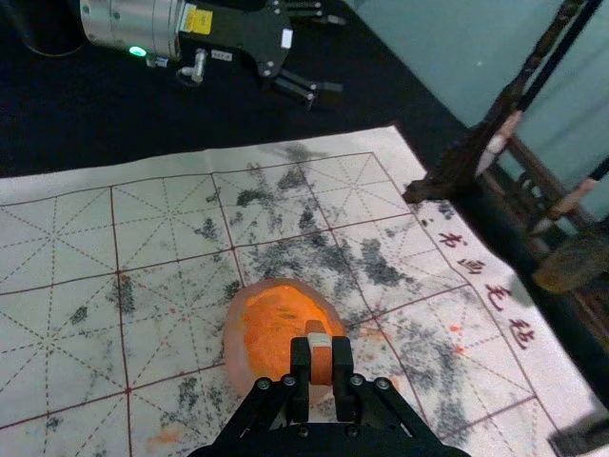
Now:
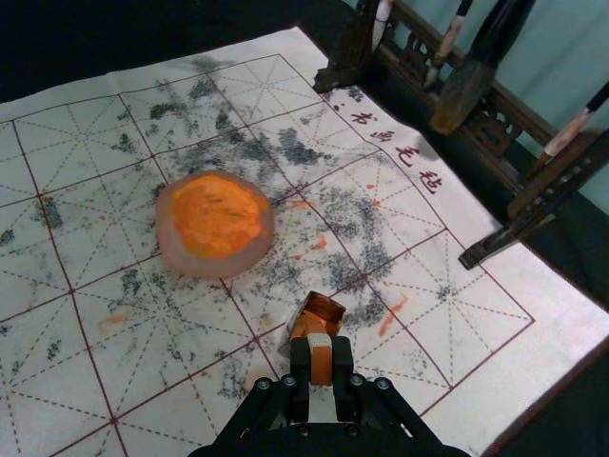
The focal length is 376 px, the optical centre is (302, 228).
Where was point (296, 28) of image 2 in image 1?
[392, 127]
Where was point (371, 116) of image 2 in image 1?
[460, 239]
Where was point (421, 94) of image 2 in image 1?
[524, 236]
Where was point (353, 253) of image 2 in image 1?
[427, 409]
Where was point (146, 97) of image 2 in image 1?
[236, 180]
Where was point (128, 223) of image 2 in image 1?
[197, 321]
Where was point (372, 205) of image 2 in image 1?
[454, 351]
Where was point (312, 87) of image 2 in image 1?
[401, 195]
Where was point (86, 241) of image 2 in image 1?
[152, 334]
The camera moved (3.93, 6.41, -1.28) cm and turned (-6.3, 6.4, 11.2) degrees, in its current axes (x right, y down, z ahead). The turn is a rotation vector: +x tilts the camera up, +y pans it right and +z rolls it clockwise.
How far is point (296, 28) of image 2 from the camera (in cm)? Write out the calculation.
Same point in image 1: (392, 127)
Lens distortion: small
Without the rotation = (392, 127) rotated by (6.3, -6.4, -11.2) degrees = (326, 72)
Disparity in y = 72 − 28 = 44 px
Pixels from centre = 72 − 228 = -156 px
Depth = (focal length × move down − pixels from centre × move ahead) ÷ disparity = (376 × 6.41 − (-156) × (-1.28)) ÷ 44 = (2410.16 − 199.68) ÷ 44 = 2210.48 ÷ 44 = 50.2 cm
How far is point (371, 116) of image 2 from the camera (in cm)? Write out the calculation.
Same point in image 1: (460, 239)
Lens distortion: small
Without the rotation = (460, 239) rotated by (6.3, -6.4, -11.2) degrees = (409, 172)
Disparity in y = 172 − 116 = 56 px
Pixels from centre = 172 − 228 = -56 px
Depth = (focal length × move down − pixels from centre × move ahead) ÷ disparity = (376 × 6.41 − (-56) × (-1.28)) ÷ 56 = (2410.16 − 71.68) ÷ 56 = 2338.48 ÷ 56 = 41.8 cm
